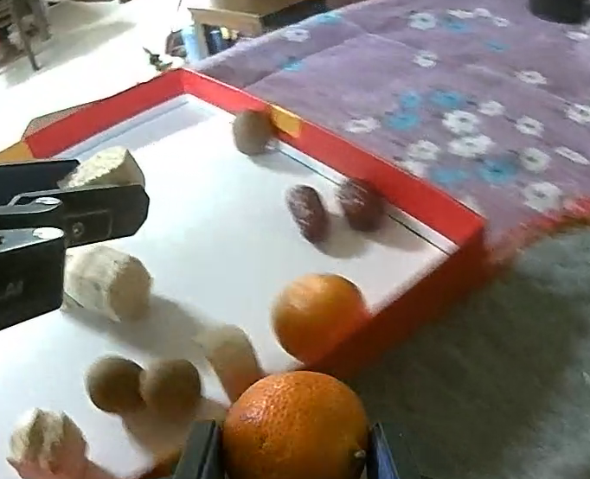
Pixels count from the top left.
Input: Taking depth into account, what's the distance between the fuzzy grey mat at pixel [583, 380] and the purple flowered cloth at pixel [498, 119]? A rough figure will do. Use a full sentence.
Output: Measured in 3D, the distance from the fuzzy grey mat at pixel [583, 380] to the purple flowered cloth at pixel [498, 119] is 19 cm.
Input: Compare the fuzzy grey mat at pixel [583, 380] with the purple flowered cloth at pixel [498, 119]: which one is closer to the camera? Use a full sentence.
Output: When the fuzzy grey mat at pixel [583, 380] and the purple flowered cloth at pixel [498, 119] are compared by distance to the camera, the closer is the fuzzy grey mat.
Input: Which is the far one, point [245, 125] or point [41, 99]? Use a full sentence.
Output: From the camera's viewpoint, the farther of point [245, 125] and point [41, 99] is point [41, 99].
